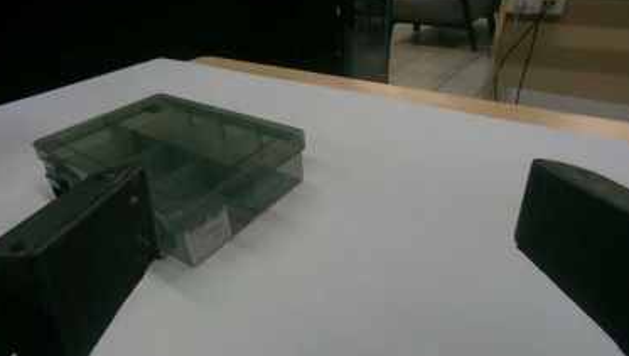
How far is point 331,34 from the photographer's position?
163.9 cm

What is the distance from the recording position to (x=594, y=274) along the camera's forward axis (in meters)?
0.073

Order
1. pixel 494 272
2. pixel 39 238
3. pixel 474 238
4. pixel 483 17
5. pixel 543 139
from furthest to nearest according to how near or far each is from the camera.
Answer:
pixel 483 17 > pixel 543 139 > pixel 474 238 > pixel 494 272 > pixel 39 238

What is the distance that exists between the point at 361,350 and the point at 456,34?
13.024ft

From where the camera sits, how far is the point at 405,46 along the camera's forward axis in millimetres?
3317

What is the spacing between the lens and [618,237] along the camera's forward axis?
6.7 centimetres

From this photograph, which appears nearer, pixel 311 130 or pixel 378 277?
pixel 378 277

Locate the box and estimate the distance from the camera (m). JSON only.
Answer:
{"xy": [171, 159], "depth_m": 0.302}

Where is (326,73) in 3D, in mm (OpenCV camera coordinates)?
(54, -482, 1694)

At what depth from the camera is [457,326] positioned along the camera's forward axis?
19.6cm

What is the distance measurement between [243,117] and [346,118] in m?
0.137

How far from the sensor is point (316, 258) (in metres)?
0.243

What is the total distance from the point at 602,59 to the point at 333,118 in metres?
1.267

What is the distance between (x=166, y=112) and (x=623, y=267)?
374 mm

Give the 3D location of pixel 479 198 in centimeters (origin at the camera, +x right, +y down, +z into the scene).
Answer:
(12.9, 1.6, 28.8)

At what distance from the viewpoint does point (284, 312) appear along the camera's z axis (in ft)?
0.685

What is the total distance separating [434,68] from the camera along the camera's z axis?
2729 mm

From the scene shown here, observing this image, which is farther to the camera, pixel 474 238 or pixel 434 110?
pixel 434 110
